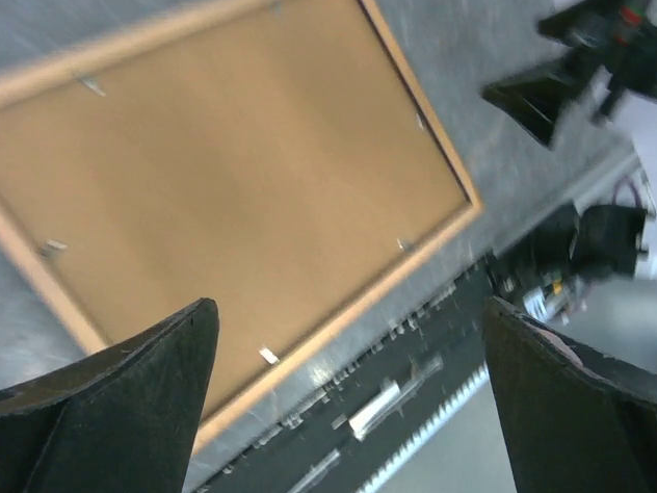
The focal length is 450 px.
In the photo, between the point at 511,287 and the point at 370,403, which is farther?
the point at 511,287

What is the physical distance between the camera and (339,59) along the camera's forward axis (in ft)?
1.628

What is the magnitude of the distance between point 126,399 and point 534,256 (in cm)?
59.9

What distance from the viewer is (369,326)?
0.491 meters

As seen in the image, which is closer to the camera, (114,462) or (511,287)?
(114,462)

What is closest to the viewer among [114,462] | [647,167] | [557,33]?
[114,462]

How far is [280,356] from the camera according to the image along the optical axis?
1.467 ft

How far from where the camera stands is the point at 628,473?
0.066m

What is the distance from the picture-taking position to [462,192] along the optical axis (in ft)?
1.828

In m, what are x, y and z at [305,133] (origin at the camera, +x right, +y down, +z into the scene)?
(-0.024, -0.118, 0.473)

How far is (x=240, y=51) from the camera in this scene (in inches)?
17.71

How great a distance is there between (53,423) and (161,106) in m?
0.394

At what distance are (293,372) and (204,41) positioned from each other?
33.4 cm

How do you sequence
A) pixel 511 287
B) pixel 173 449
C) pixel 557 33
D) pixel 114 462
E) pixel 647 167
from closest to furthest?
pixel 114 462
pixel 173 449
pixel 557 33
pixel 511 287
pixel 647 167

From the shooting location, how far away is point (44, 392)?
0.076 metres

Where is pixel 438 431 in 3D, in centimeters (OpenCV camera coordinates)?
(12.9, 21.6, 51.6)

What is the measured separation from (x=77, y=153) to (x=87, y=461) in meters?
0.369

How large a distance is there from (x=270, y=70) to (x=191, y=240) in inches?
7.53

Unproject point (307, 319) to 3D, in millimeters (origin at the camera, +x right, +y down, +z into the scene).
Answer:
(-21, 75, 461)

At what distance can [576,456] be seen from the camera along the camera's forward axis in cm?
8.2

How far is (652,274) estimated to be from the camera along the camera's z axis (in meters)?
0.470

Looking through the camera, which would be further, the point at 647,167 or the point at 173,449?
the point at 647,167

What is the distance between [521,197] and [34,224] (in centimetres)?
55.1
